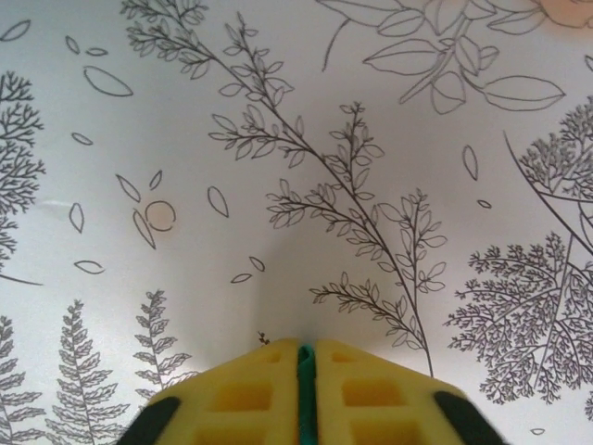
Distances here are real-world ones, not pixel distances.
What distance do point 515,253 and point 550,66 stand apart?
0.154 feet

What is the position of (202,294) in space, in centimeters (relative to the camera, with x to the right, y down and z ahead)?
(-2.4, 1.8, 9.0)

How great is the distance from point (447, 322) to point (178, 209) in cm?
7.6

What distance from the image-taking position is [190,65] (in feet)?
0.267

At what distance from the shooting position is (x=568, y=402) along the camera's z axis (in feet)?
0.338

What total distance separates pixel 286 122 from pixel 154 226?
1.59 inches

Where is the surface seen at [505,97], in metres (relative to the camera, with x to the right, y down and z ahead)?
(0.050, -0.031, 0.087)

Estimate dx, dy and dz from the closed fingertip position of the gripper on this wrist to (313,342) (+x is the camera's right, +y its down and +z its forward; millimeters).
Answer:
(2, -3, 1)

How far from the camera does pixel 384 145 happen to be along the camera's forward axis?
87 mm

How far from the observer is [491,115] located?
8.8 centimetres

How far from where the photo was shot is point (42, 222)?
8.5 centimetres

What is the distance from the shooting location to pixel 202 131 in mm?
84

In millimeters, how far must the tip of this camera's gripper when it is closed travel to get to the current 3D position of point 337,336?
9

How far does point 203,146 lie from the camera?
8.5 centimetres

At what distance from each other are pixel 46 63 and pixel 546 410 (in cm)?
15.7

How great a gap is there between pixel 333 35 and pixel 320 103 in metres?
0.015

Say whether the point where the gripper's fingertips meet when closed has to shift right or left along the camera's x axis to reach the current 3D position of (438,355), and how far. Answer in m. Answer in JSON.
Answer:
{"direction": "right", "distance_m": 0.036}

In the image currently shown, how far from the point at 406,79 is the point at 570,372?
94mm

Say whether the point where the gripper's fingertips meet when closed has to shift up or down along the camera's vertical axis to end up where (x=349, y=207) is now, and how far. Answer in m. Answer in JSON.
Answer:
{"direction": "up", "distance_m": 0.038}

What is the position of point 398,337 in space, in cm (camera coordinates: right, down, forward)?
(2.6, 3.1, 9.6)

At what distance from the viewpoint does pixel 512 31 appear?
0.279 ft

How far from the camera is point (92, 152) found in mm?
83
